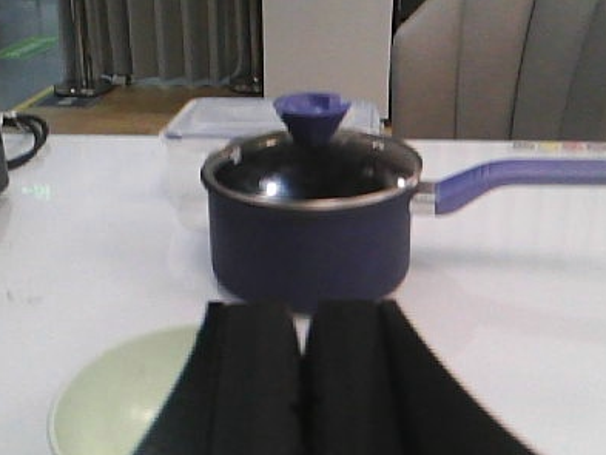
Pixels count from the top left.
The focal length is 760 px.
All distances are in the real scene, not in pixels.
spatial distance point (545, 43) to point (393, 346): 1.56 m.
point (424, 437) or point (545, 43) farther away: Point (545, 43).
camera range to point (205, 338): 0.10 m.
closer: point (239, 283) or point (393, 346): Point (393, 346).
